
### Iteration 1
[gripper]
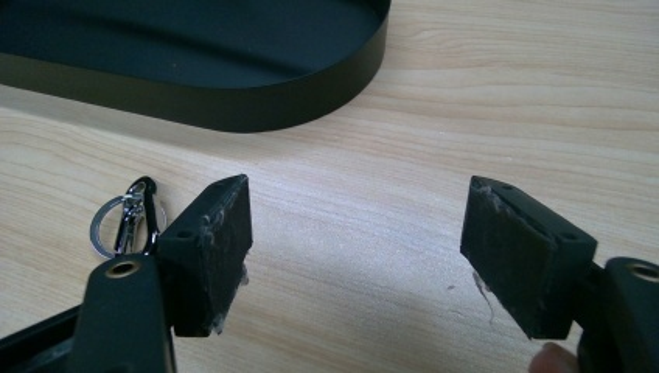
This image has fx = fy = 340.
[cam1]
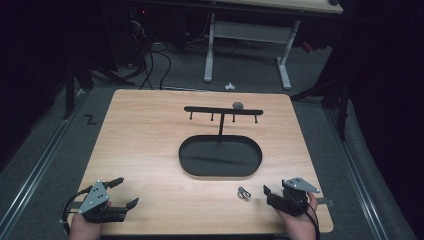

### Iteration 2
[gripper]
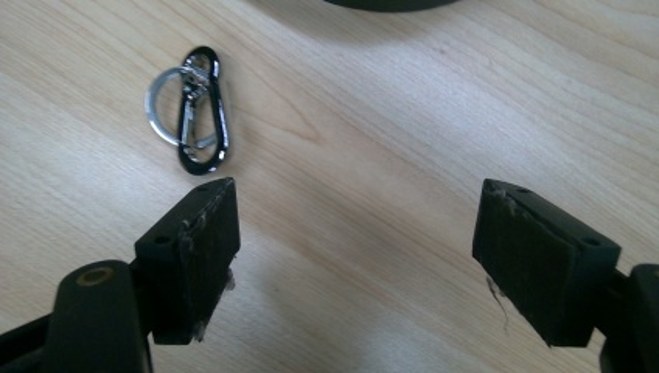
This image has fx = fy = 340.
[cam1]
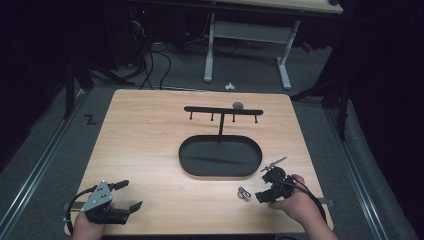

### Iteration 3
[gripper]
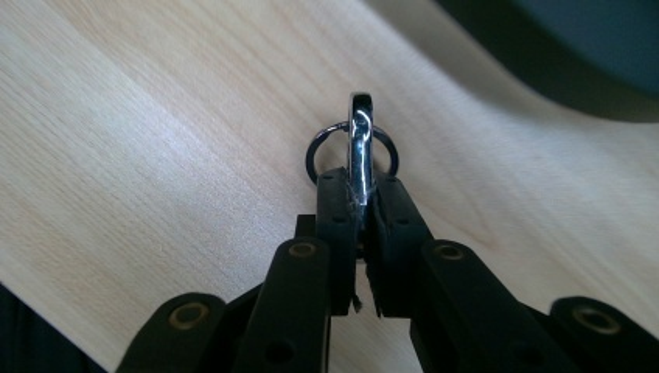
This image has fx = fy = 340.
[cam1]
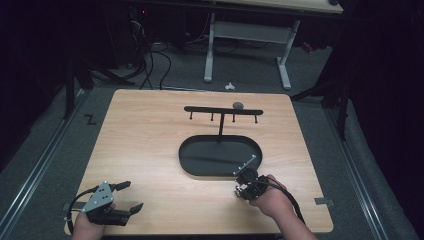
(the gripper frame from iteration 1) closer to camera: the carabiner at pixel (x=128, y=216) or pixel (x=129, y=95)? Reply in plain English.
Pretty sure it's the carabiner at pixel (x=128, y=216).
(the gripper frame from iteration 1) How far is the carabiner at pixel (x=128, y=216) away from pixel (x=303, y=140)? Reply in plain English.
Roughly 3.3 in in a straight line.
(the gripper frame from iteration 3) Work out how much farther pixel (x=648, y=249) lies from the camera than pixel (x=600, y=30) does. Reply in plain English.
Approximately 1.3 in.
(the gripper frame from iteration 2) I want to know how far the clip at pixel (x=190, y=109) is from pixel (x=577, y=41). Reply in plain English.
approx 6.1 in
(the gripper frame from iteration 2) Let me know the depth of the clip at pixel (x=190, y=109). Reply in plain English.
Roughly 5.0 in.
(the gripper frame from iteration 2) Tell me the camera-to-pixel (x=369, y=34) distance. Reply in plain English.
Somewhere near 5.2 in.
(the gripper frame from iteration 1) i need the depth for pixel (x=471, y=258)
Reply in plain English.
Depth: 3.8 in.
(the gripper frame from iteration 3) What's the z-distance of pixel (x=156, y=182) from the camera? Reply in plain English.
That's 4.8 in.
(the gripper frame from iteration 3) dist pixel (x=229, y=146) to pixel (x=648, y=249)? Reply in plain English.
It's about 6.0 in.
